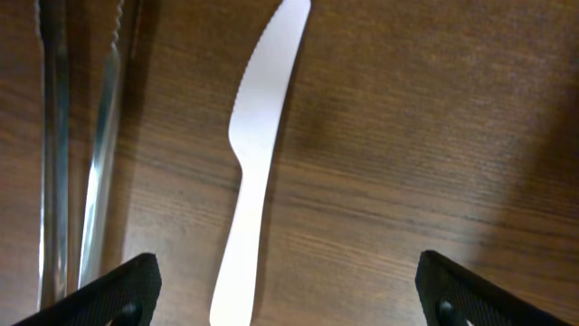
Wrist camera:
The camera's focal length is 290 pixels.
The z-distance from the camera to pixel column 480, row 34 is 124 mm.
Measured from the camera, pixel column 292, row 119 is 139 mm away.
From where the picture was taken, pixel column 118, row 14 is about 139 mm away.
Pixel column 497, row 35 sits 123 mm from the camera.
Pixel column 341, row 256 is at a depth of 149 mm.
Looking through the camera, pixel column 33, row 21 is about 145 mm away.
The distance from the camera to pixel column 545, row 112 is 126 mm.
